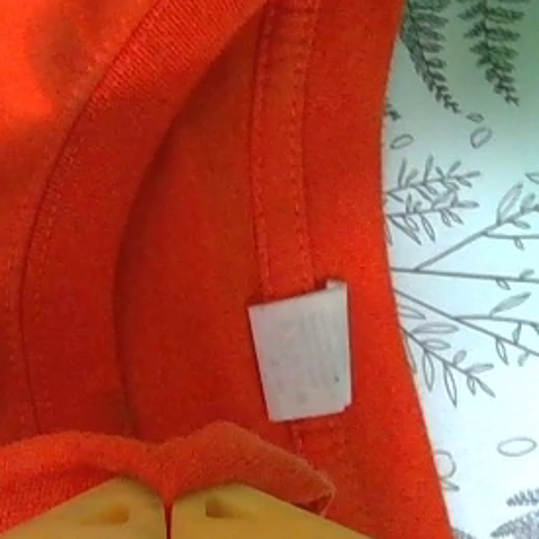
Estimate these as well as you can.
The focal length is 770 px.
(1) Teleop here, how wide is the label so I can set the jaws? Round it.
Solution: About 2 cm.
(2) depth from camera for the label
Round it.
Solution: About 16 cm.
